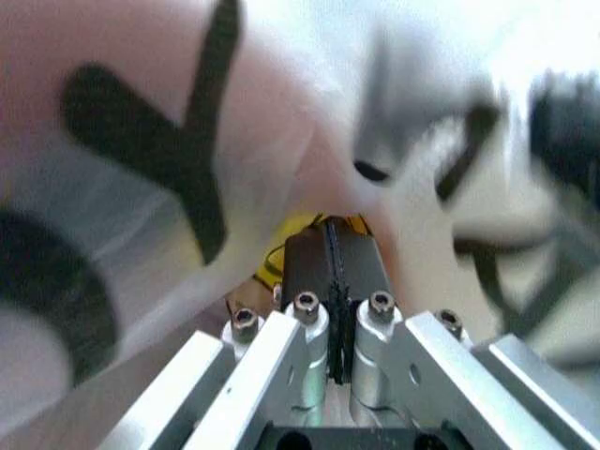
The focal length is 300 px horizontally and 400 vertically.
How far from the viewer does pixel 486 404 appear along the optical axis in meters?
0.06

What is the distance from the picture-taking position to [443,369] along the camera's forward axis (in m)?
0.07

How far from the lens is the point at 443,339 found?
73mm

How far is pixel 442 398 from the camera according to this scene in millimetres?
68

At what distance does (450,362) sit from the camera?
2.66 inches
